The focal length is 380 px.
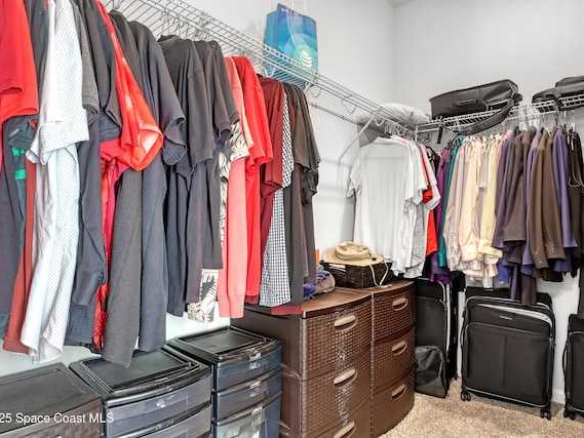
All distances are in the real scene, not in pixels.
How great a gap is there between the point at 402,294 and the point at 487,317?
2.12 ft

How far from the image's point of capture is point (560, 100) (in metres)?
2.09

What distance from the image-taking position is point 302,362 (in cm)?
154

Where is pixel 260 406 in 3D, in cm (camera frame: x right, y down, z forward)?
(-12, 73, 149)

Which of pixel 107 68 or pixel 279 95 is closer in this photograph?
pixel 107 68

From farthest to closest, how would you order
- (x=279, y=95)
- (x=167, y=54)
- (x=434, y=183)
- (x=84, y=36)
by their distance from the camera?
1. (x=434, y=183)
2. (x=279, y=95)
3. (x=167, y=54)
4. (x=84, y=36)

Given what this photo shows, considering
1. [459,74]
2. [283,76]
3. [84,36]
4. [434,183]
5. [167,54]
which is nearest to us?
[84,36]

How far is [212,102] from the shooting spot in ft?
3.85

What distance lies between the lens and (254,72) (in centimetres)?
141

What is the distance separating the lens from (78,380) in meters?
1.16

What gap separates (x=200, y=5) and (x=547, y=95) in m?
1.93

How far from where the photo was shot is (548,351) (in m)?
2.15

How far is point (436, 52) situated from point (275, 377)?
8.76 ft

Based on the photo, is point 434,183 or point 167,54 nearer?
point 167,54

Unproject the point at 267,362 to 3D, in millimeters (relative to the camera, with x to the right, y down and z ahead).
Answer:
(-98, 574, 1518)

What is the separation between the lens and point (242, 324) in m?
1.79

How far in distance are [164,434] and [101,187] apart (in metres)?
0.77

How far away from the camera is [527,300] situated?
83.7 inches

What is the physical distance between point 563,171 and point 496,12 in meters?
1.40

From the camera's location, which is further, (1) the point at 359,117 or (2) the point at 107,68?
(1) the point at 359,117

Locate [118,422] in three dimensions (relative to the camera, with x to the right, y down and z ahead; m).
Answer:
(-0.49, 0.57, 1.08)

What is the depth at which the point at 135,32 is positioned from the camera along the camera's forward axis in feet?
3.60

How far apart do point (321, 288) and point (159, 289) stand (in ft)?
3.33
